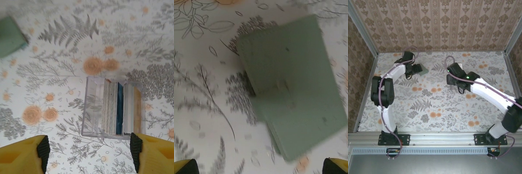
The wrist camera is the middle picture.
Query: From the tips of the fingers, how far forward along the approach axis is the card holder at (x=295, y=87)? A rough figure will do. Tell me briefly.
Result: Close to 59 mm.
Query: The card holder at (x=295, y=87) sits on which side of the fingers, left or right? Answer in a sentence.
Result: The answer is right.
